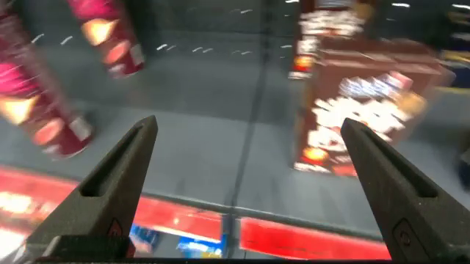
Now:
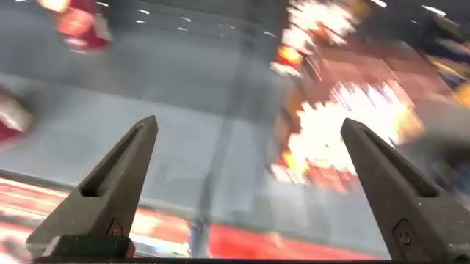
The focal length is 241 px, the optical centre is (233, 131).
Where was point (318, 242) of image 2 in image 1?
[343, 231]
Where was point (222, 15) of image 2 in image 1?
[241, 34]
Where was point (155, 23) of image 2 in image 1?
[181, 47]
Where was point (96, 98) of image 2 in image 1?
[136, 114]
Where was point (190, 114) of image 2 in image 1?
[217, 122]
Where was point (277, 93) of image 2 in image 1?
[296, 98]
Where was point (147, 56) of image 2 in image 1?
[176, 76]
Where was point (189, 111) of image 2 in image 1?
[215, 120]
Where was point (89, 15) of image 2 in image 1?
[128, 45]
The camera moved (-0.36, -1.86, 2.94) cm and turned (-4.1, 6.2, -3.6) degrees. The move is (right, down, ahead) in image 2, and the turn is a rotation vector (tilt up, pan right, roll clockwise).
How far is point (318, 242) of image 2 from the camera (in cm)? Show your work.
Match in image 1: (343, 231)
Lens distortion: small
With the camera's turn undone = (343, 231) rotated by (4.1, -6.2, 3.6) degrees = (305, 213)
Shift in y = 213 - 242 = -29 px
Pixels from centre = 213 - 131 = 82 px
Depth = (focal length * move down - pixels from centre * move ahead) / shift = (241 * (-1.86) - 82 * 2.94) / (-29) = (-448.26 - 241.08) / (-29) = -689.34 / (-29) = 23.8 cm
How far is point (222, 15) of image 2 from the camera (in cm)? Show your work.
Match in image 1: (241, 34)
Lens distortion: small
With the camera's turn undone = (241, 34) rotated by (4.1, -6.2, 3.6) degrees = (222, 13)
Shift in y = 13 - 15 = -2 px, too small to triangulate
Depth by eye: about 40.4 cm
